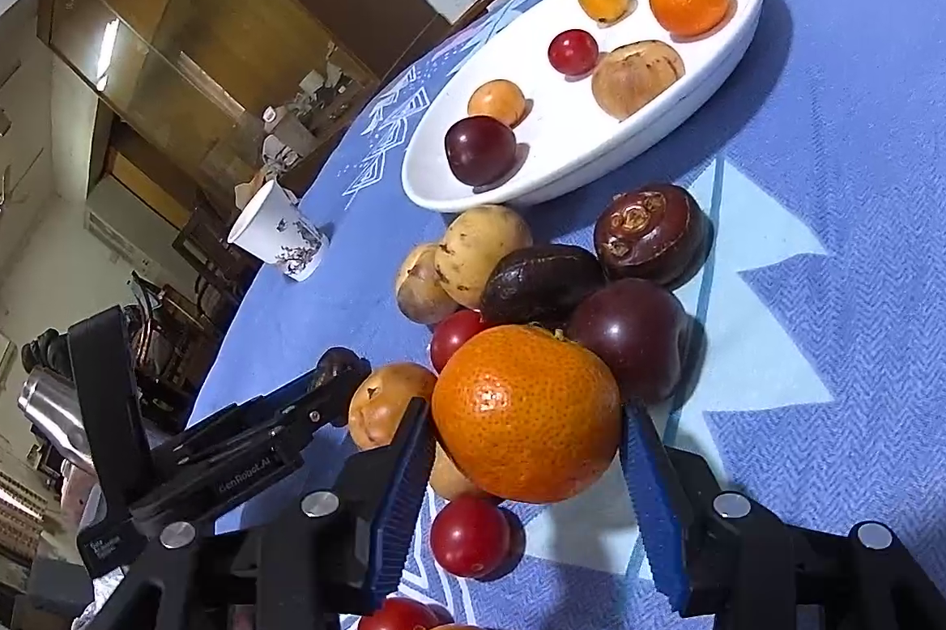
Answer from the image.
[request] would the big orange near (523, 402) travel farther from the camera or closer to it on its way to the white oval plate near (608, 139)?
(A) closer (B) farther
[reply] (B) farther
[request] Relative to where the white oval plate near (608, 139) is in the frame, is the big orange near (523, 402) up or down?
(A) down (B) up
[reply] (A) down
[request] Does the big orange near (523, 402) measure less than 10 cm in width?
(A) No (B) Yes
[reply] (B) Yes
